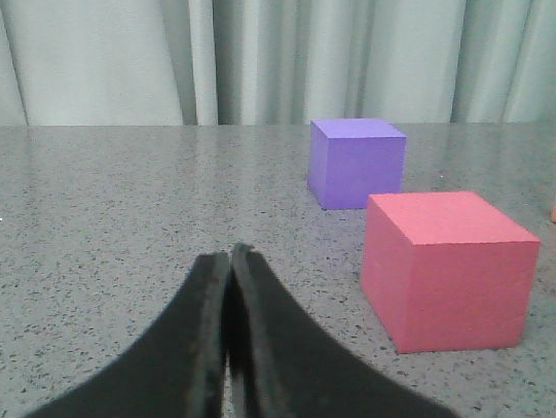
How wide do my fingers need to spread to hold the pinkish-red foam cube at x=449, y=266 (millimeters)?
85 mm.
